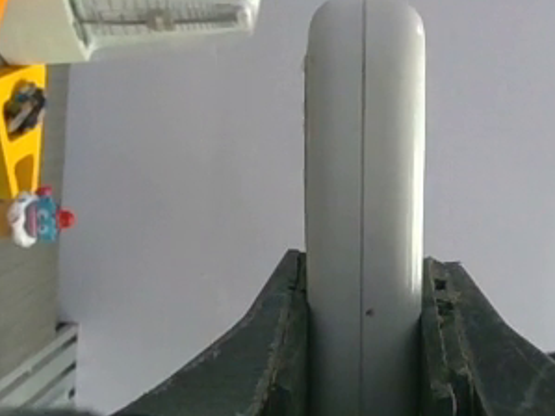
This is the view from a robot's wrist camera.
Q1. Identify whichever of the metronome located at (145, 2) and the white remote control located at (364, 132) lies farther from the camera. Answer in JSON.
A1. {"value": "metronome"}

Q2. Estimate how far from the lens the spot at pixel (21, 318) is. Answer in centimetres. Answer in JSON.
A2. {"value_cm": 77.0}

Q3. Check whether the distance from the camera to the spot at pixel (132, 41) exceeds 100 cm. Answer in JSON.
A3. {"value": false}

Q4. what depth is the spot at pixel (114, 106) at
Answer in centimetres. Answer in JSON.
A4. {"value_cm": 86.1}

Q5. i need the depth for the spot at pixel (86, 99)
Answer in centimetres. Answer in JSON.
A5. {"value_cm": 86.3}

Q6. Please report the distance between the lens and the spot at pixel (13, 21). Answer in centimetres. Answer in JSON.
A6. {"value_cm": 62.7}

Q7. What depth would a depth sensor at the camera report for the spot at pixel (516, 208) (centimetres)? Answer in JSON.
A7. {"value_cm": 82.2}

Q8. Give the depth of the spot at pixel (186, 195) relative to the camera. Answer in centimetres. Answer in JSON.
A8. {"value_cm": 86.6}

